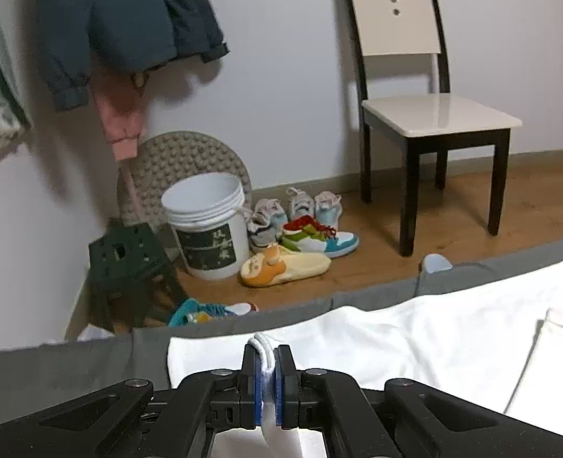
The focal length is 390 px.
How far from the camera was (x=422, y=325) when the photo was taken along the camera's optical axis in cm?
34.2

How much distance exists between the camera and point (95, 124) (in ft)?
4.059

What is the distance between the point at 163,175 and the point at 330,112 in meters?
0.663

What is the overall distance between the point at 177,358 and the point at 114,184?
4.034ft

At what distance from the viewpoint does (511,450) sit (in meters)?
0.053

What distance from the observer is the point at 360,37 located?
1212 millimetres

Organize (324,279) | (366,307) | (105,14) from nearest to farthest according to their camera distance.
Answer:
(366,307) → (105,14) → (324,279)

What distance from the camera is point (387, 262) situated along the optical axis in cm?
119.9

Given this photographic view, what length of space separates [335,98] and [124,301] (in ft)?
3.339

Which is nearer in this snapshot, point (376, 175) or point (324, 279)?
point (324, 279)

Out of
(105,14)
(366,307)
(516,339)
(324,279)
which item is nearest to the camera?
(516,339)

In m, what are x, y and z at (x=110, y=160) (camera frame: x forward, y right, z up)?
(1.336, -0.619, 0.260)

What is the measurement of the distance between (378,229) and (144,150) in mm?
877

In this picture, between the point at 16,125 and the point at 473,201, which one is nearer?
the point at 16,125

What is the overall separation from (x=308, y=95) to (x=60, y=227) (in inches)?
38.14

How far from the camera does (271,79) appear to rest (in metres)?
1.345

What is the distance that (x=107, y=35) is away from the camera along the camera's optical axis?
0.775m

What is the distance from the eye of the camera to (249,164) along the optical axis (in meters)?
1.514

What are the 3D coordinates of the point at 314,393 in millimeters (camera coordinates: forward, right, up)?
(100, 9, -44)

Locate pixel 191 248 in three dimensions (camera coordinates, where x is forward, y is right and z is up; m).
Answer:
(1.142, -0.265, -0.055)

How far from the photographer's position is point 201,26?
1055mm

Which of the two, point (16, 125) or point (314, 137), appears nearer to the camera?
point (16, 125)

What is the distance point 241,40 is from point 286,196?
0.615m
